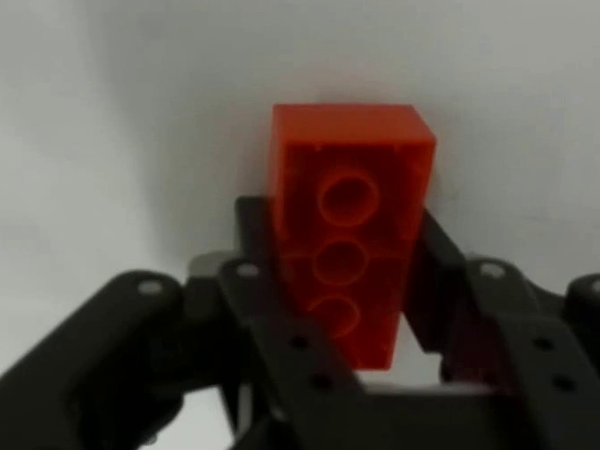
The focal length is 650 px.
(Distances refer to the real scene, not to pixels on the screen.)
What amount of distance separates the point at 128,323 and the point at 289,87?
74 millimetres

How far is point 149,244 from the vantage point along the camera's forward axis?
17.5 cm

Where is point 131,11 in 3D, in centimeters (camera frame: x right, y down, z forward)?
(-3.8, -4.9, 14.4)

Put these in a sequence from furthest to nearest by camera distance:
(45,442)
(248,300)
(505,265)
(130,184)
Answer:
(130,184), (505,265), (248,300), (45,442)

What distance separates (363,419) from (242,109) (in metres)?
0.09

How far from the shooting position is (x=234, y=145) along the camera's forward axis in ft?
0.53

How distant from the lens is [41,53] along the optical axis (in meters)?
0.15

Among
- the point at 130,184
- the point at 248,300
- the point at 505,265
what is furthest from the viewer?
the point at 130,184

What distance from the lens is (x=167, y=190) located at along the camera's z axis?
0.547 ft

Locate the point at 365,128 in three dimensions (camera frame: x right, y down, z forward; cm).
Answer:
(1.4, -2.1, 14.4)

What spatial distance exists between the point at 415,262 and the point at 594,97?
0.06 m

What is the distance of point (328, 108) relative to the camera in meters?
0.15

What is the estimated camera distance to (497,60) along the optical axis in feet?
0.50

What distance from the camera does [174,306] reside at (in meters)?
0.11

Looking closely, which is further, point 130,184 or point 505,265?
point 130,184

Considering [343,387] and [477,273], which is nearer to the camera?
[343,387]

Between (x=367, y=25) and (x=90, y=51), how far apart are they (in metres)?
0.06

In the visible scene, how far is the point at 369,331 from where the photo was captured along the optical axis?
159mm

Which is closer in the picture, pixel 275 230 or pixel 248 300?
pixel 248 300

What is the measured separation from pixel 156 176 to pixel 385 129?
6.0 centimetres

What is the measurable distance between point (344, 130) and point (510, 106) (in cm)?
4.3

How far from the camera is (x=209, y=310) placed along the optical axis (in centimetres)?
12.1

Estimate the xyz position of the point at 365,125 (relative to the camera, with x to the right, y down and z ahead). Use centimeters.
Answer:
(1.4, -2.2, 14.5)
